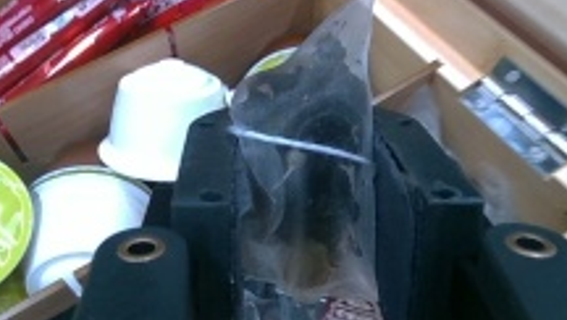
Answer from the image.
- Can you measure pixel <290, 156> to pixel <502, 142>, in cm?
= 11.7
- I want to know how far pixel <426, 85> is from pixel <507, 145>. [cm]
= 3.3
- distance pixel <418, 240> and pixel <505, 103>
[cm]
= 13.0
